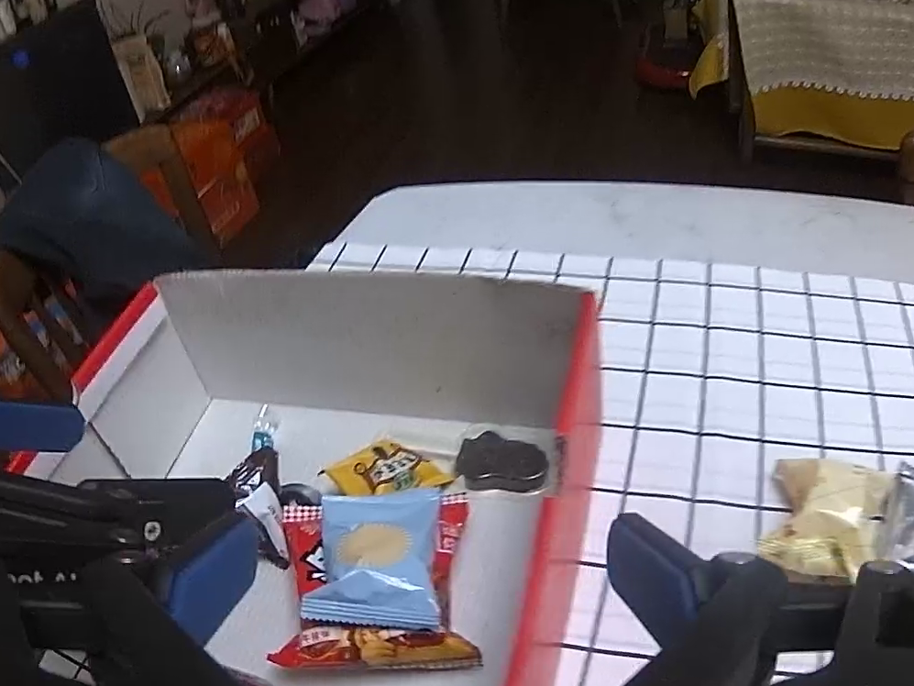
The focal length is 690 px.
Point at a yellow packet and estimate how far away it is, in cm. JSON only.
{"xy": [386, 468], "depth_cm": 37.2}
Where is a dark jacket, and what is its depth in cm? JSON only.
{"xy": [82, 226], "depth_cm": 80.1}
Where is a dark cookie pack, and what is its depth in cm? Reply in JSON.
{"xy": [503, 459], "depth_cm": 38.7}
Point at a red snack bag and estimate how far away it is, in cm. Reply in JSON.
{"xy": [375, 642], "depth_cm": 29.1}
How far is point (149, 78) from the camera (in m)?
2.265
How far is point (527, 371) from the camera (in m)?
0.379
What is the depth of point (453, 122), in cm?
247.4
